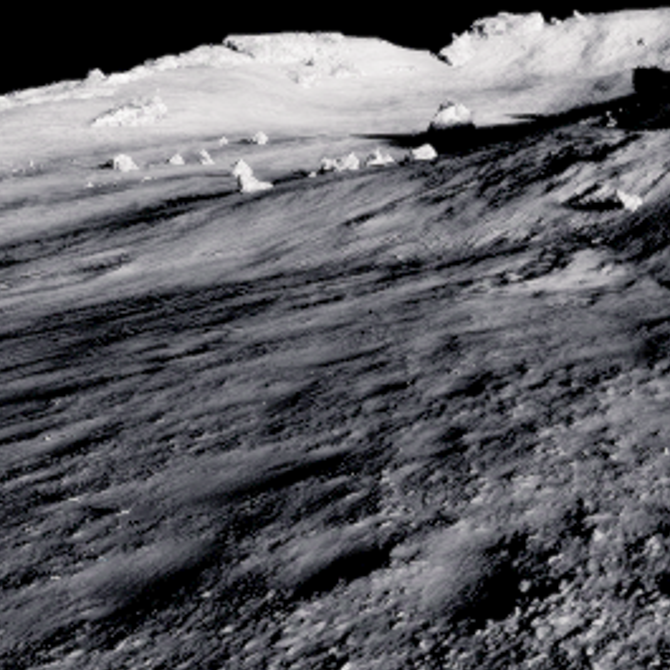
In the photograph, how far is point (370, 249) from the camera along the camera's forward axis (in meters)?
23.0

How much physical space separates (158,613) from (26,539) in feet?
6.86

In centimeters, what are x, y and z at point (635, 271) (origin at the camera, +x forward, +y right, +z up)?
(1593, 620, 126)

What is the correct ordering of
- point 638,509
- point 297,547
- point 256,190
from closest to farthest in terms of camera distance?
point 638,509, point 297,547, point 256,190

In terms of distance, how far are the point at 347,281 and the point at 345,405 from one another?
9594 mm

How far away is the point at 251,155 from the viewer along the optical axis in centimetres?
8162

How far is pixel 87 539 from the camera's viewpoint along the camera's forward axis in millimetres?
6891

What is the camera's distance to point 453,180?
29.2 metres

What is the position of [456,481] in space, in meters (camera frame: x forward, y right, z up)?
(6.44, 0.97, -1.09)

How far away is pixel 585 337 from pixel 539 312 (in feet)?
8.15

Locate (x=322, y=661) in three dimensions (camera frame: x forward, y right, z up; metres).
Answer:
(4.57, 0.00, -1.61)

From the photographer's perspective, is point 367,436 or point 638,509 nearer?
point 638,509

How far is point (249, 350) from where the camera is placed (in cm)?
1289

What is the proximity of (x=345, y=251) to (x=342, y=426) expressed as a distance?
15110mm

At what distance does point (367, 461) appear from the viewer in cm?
729

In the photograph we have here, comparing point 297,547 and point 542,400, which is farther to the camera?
point 542,400

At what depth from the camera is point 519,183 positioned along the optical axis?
26250 millimetres

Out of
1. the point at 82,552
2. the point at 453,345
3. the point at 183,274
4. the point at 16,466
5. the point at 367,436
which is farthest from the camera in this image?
the point at 183,274

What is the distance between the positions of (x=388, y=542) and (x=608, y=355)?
477 cm

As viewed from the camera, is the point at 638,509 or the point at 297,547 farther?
the point at 297,547

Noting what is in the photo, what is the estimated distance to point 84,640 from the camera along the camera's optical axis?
5.37m

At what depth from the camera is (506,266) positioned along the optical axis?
57.1 ft

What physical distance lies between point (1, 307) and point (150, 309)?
664 cm
